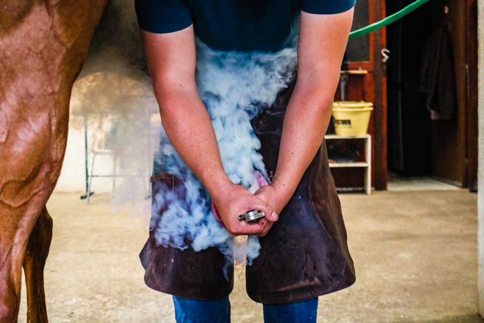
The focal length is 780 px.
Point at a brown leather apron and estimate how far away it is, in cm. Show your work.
Pixel: (283, 248)
Edges: (161, 291), (337, 202)
Size in the image = sqrt((337 - 161)^2 + (291 - 202)^2) = 197 px
Actual size: about 47.4 cm
Distance = focal length * actual size / size in the image = 780 * 47.4 / 197 = 187.7 cm
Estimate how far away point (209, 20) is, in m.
1.75
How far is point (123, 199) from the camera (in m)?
2.19
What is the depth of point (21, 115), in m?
1.40
